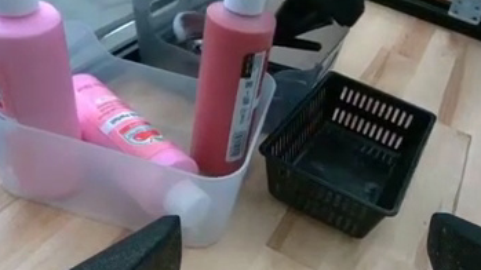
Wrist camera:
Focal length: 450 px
Is the black basket near (342, 149) inside 20 cm of the manipulator's finger tips?
No.

